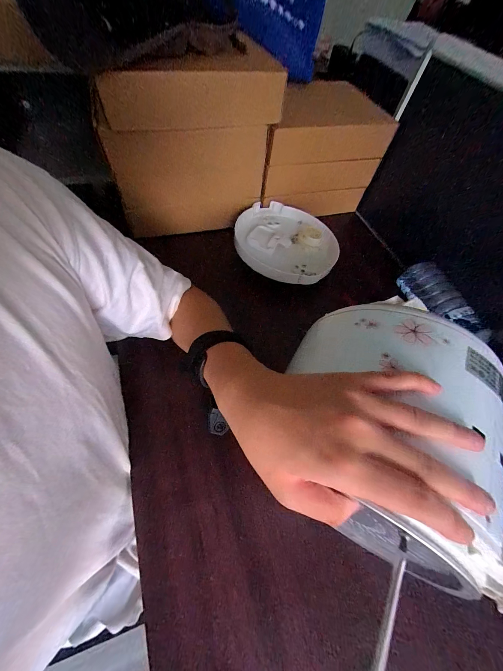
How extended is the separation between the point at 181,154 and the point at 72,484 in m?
0.450

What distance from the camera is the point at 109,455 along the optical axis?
261 mm

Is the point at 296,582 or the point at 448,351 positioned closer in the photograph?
the point at 448,351

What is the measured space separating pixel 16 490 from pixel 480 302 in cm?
63.2

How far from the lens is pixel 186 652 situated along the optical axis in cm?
24.7

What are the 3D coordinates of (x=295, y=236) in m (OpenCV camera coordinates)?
(0.089, -0.198, 0.500)

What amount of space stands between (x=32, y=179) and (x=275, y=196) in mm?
446

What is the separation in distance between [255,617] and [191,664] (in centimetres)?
7.0

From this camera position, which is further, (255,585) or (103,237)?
(255,585)

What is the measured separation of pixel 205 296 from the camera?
1.131ft

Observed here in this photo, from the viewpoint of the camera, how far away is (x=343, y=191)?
1.906 feet

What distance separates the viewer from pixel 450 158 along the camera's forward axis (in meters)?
0.427

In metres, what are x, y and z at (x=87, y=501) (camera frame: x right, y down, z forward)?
(-0.150, 0.152, 0.228)

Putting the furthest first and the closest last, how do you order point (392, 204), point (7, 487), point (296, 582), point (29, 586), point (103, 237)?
1. point (392, 204)
2. point (296, 582)
3. point (103, 237)
4. point (29, 586)
5. point (7, 487)

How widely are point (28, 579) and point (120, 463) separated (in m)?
0.116

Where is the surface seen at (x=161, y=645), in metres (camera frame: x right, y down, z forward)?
(-0.090, 0.308, 0.248)

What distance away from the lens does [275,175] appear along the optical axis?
0.495 metres

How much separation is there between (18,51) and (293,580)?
823 millimetres

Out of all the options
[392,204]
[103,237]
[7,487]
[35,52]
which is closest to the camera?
[7,487]

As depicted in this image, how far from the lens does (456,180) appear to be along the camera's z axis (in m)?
0.450

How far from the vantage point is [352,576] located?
0.268 metres

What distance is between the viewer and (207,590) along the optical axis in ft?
0.898

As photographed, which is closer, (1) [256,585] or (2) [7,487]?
(2) [7,487]
